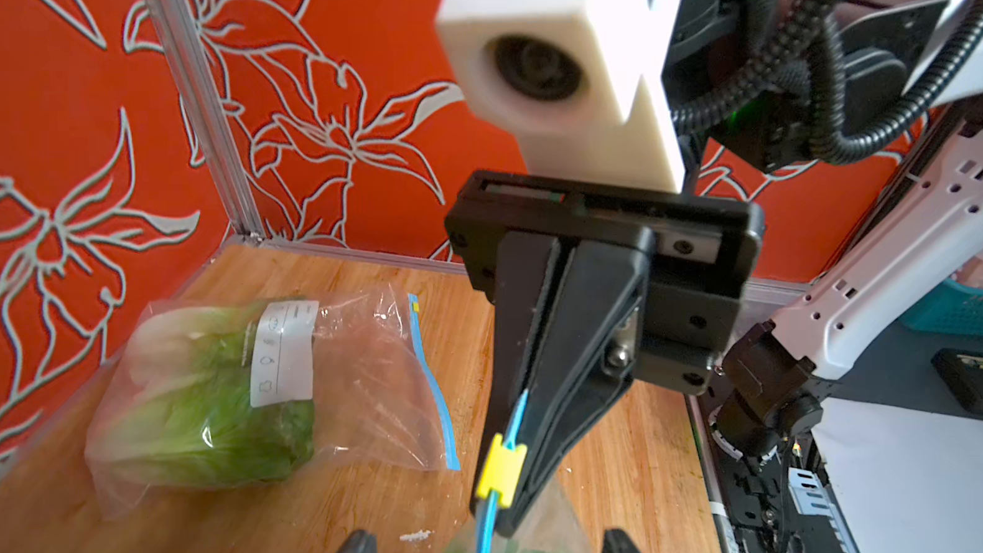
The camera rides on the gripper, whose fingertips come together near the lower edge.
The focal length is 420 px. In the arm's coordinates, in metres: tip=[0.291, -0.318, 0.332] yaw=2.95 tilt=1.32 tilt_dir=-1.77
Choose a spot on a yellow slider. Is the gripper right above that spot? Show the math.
Yellow slider: pixel (498, 472)
Where the gripper would land: below the picture
Error right in the picture ≈ 0.001 m
Error up in the picture ≈ 0.016 m
Picture right, in the arm's axes = (cos(yaw), sin(yaw)) = (cos(2.95), sin(2.95)) = (-0.982, 0.190)
Picture up, in the arm's axes = (-sin(yaw), cos(yaw)) = (-0.190, -0.982)
Move = error right × picture right + error up × picture up = 0.001 × (-0.982, 0.190) + 0.016 × (-0.190, -0.982) = (-0.004, -0.016) m
Goal = tip + move = (0.291, -0.318) + (-0.004, -0.016) = (0.287, -0.334) m
Length of the move = √((-0.004)² + (-0.016)²) = 0.016 m
Lined up (within 0.02 m)? 0.016 < 0.02, so yes
